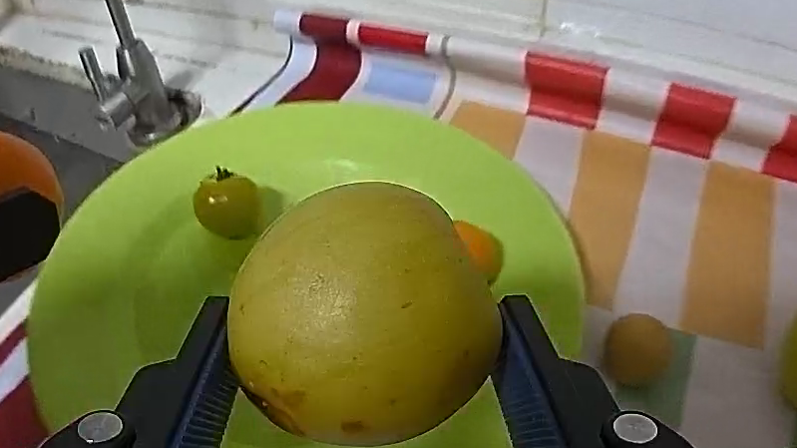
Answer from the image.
the large yellow-green fruit at x=365, y=312, width
(Unit: meters) Roughly is fine. Return JSON. -> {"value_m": 0.05}
